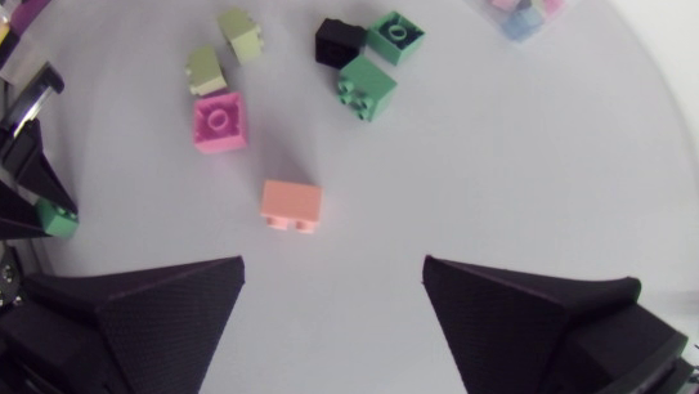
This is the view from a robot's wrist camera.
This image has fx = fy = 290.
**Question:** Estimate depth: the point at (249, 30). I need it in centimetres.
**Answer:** The camera is 16.6 centimetres from the point at (249, 30).

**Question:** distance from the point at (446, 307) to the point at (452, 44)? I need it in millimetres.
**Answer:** The distance is about 213 millimetres.

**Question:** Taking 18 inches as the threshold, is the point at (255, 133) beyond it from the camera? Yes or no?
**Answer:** no

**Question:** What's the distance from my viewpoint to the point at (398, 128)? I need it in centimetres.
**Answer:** I'd estimate 19.5 centimetres.

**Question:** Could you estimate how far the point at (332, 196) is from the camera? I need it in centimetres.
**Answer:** Approximately 18.3 centimetres.

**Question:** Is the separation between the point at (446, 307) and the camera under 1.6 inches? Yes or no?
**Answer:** no

